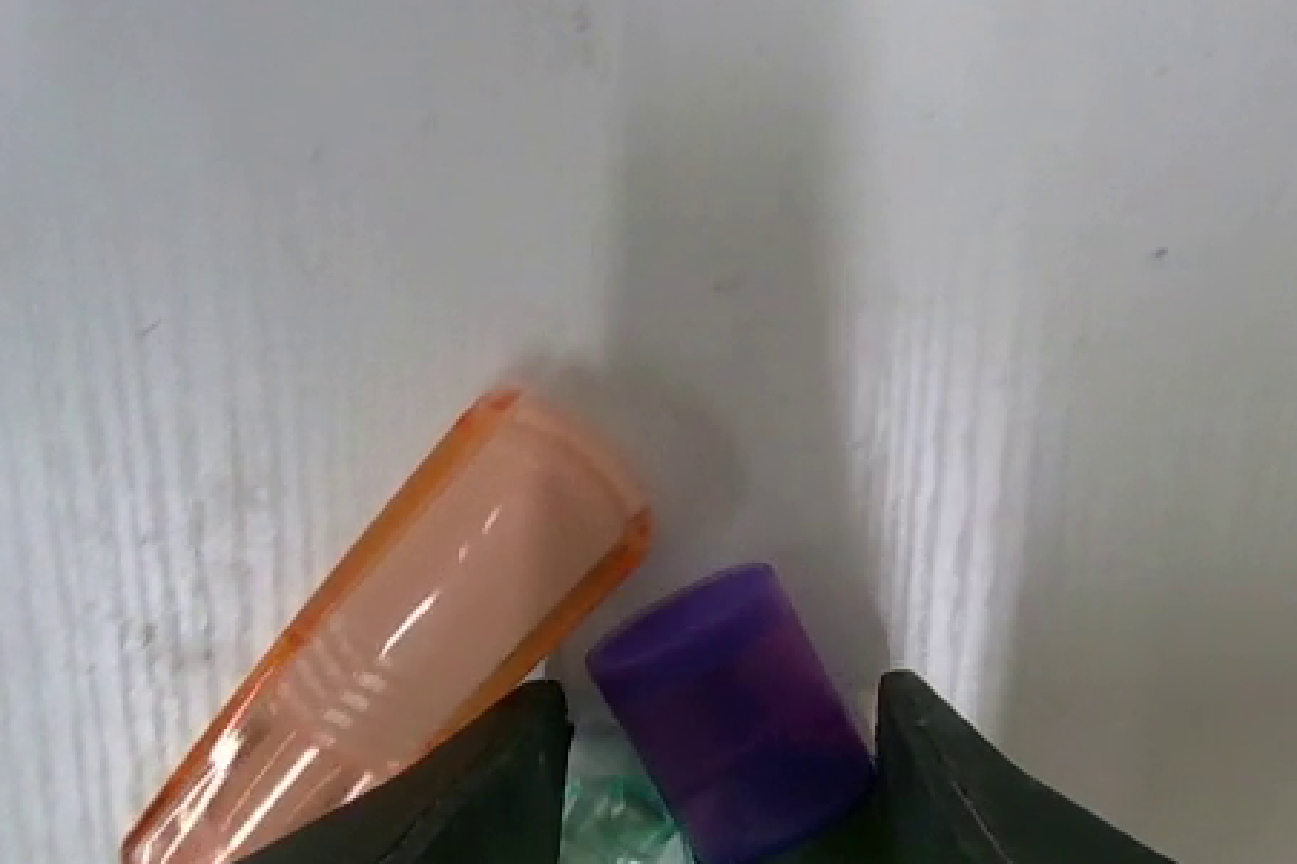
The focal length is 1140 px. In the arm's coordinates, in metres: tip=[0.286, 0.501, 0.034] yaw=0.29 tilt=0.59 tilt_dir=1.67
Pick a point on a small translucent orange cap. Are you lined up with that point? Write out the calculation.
Small translucent orange cap: at (515, 529)
Spot straight below the gripper: (720, 700)
Error right in the image ≈ -0.025 m
Error up in the image ≈ 0.026 m
Image right, in the arm's axes = (cos(yaw), sin(yaw)) = (cos(0.29), sin(0.29)) = (0.958, 0.286)
Image up, in the arm's axes = (-sin(yaw), cos(yaw)) = (-0.286, 0.958)
Move = error right × image right + error up × image up = -0.025 × (0.958, 0.286) + 0.026 × (-0.286, 0.958) = (-0.031, 0.018) m
Goal = tip + move = (0.286, 0.501) + (-0.031, 0.018) = (0.255, 0.519) m
Length of the move = √((-0.031)² + 0.018²) = 0.036 m
Lined up (within 0.02 m)? 0.036 ≥ 0.02, so no
